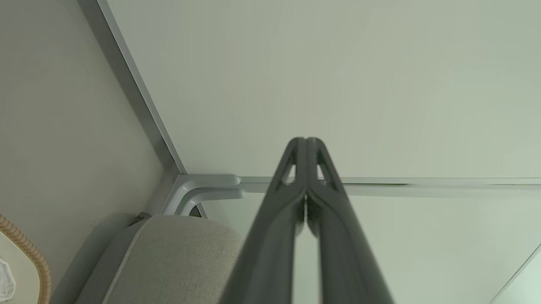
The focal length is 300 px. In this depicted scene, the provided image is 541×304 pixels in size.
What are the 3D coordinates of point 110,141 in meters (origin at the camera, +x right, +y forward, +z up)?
(-0.396, 0.767, 0.028)

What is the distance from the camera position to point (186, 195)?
0.96 metres

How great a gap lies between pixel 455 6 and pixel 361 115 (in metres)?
0.29

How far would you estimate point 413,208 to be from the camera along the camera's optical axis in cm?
87.9

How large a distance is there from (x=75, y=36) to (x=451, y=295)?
5.111ft

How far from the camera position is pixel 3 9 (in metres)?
0.52

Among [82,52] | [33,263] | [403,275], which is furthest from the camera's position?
[403,275]

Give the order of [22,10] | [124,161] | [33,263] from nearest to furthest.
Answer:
[33,263] < [22,10] < [124,161]

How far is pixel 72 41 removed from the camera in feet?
2.19

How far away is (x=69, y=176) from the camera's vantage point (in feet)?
2.11

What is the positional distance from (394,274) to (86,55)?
1212 mm

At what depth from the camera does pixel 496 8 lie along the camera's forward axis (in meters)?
0.51

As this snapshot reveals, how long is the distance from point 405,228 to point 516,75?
1.841 ft

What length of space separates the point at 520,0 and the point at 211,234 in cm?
81.5

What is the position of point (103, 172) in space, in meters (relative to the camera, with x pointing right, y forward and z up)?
(-0.396, 0.734, -0.049)

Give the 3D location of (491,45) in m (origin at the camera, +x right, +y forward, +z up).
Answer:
(0.451, 0.557, 0.218)

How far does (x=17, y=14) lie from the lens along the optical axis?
545 millimetres

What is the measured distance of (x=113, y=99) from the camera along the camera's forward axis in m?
0.78

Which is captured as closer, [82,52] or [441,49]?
[441,49]

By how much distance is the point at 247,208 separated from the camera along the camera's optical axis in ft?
3.15

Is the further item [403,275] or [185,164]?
[403,275]

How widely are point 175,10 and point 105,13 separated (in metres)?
0.15

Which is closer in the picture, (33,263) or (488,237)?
(33,263)
